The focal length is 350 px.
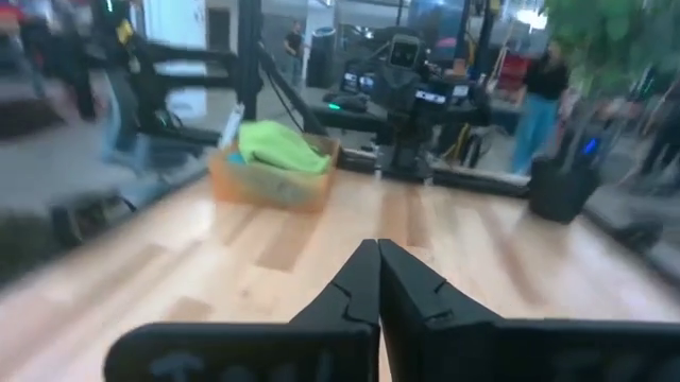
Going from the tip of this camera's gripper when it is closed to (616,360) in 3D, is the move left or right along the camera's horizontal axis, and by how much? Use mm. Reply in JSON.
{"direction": "right", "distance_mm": 18}

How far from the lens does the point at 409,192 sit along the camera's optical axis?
0.68 metres

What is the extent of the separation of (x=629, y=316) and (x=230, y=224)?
19.76 inches

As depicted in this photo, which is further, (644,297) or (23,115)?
(23,115)

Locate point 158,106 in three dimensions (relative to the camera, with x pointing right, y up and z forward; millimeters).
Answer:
(-427, 202, 799)

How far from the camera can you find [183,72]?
0.82m

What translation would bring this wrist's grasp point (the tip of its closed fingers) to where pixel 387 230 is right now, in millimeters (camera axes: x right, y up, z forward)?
(58, -38, 410)

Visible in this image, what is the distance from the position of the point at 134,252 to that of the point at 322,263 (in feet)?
0.70

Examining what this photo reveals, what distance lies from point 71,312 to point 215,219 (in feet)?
0.67

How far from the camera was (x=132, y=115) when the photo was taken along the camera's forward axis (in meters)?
0.79

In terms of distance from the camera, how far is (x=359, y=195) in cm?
63.2

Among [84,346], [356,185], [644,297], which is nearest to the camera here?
[84,346]

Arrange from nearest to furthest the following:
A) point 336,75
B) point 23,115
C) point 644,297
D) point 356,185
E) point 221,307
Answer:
point 221,307, point 644,297, point 356,185, point 336,75, point 23,115

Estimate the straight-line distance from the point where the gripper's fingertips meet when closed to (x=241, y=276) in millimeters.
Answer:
298

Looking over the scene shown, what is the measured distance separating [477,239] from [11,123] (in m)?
2.69

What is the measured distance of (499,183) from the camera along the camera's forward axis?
76.3 cm

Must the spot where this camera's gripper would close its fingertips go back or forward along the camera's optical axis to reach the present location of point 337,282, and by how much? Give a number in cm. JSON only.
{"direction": "back", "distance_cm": 3.5}

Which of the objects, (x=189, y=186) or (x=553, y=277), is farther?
(x=189, y=186)

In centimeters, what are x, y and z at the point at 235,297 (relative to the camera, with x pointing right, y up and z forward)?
(-10.6, -10.4, 34.1)

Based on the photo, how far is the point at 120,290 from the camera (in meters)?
0.33

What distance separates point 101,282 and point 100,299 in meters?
0.03

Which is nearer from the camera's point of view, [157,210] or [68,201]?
[68,201]

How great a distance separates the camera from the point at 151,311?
309 millimetres

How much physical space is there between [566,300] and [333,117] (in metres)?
0.84

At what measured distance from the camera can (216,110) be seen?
855mm

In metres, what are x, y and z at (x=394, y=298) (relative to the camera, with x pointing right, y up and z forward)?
(0.012, -0.024, 0.077)

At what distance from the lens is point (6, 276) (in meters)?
0.32
